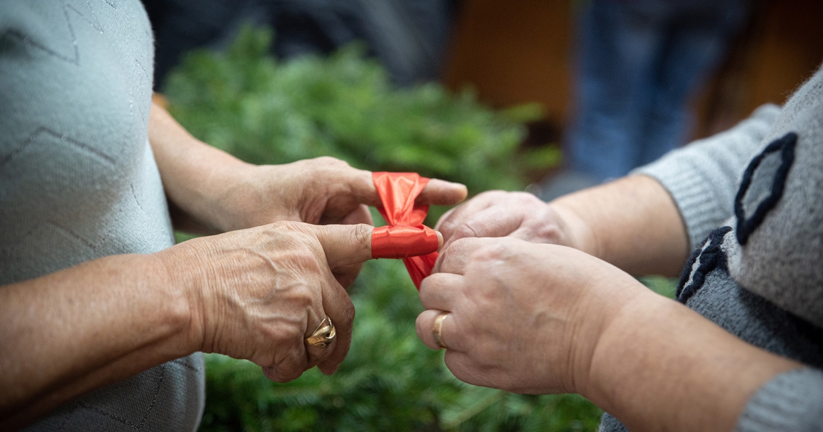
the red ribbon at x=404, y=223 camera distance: 58.9 cm
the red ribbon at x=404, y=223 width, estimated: 4.6 cm
